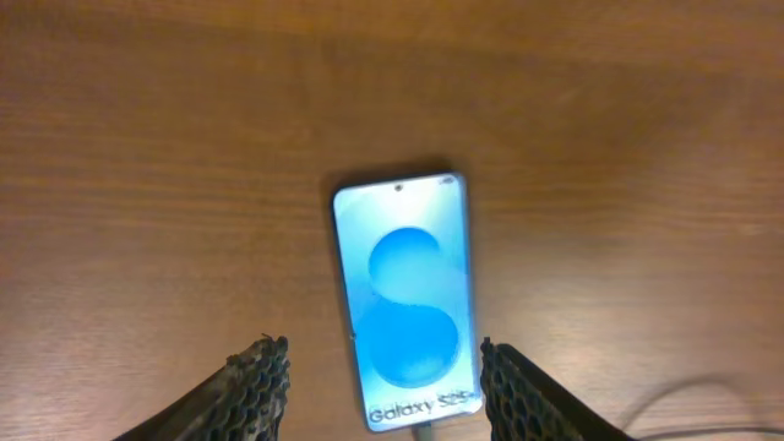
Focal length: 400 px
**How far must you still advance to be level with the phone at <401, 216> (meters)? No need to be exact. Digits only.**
0.12

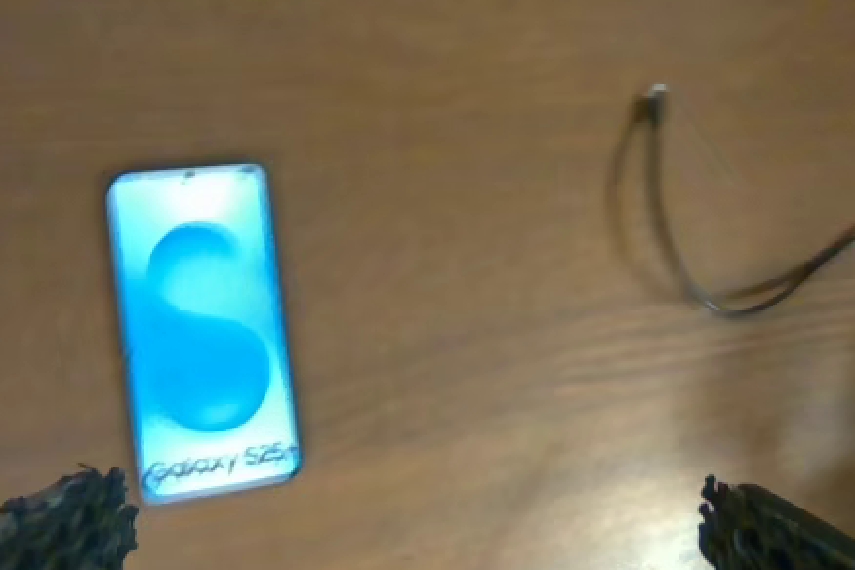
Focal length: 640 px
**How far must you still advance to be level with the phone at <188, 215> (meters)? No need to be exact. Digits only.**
0.23

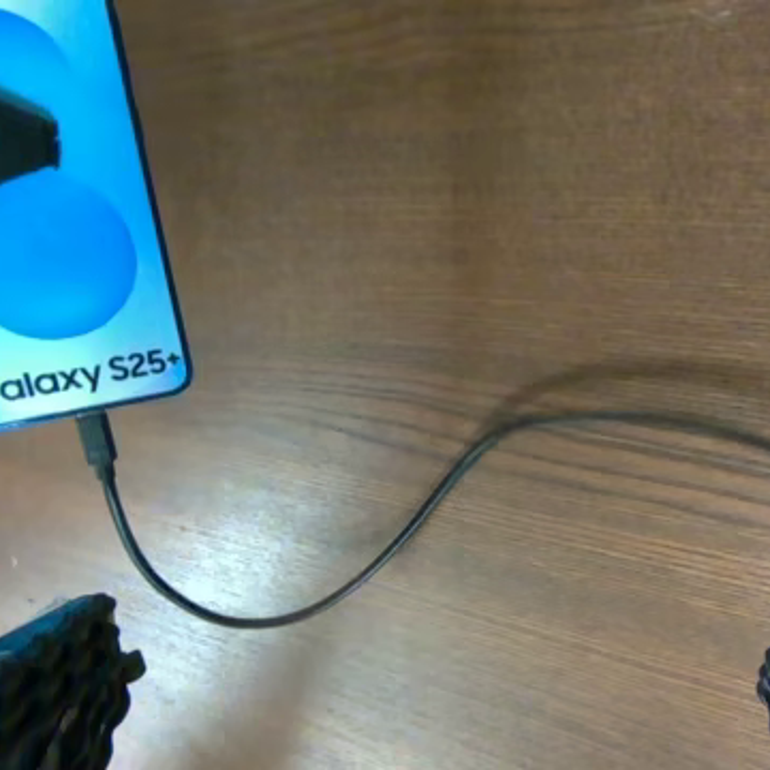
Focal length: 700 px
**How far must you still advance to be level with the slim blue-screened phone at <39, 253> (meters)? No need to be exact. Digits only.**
0.15

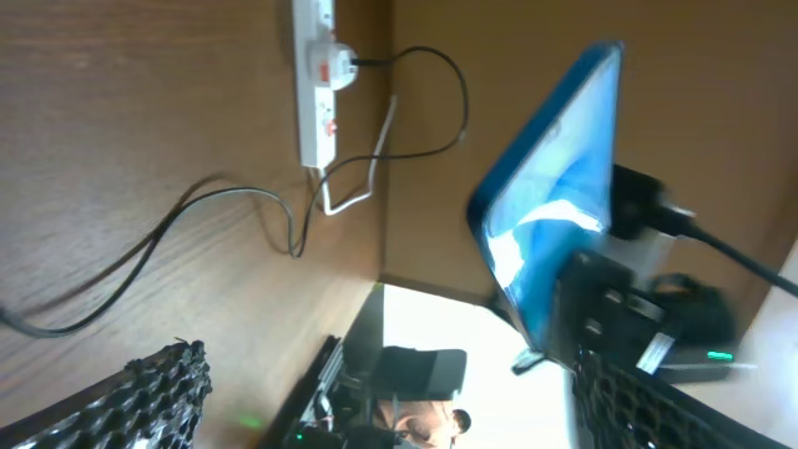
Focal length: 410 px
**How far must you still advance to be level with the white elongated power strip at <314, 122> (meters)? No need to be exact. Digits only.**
0.43

